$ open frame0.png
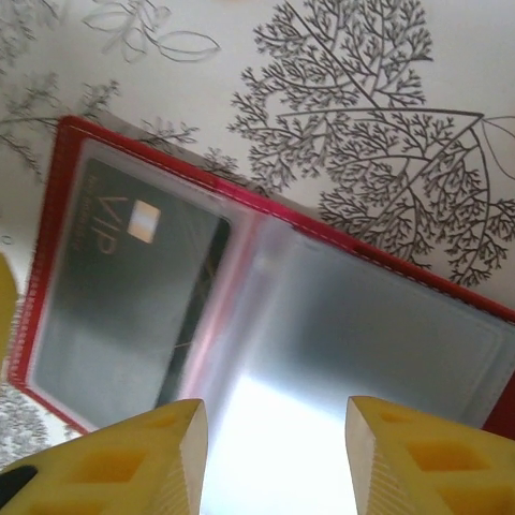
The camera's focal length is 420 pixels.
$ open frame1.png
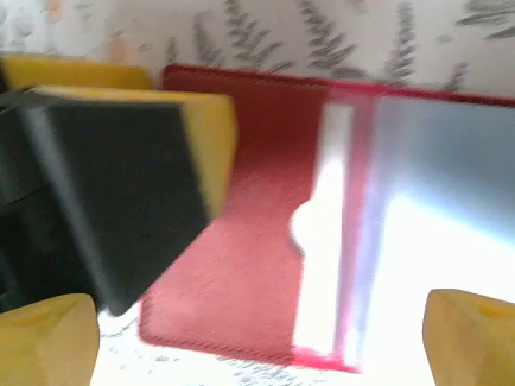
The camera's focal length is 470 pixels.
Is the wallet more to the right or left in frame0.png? left
